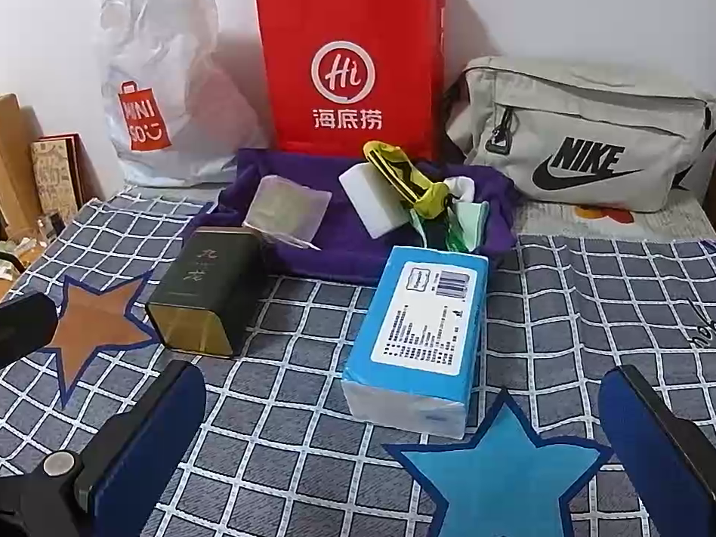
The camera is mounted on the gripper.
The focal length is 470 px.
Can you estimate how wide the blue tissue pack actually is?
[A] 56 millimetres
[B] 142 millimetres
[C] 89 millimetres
[C]
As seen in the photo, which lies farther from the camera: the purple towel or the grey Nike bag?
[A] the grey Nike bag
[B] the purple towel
[A]
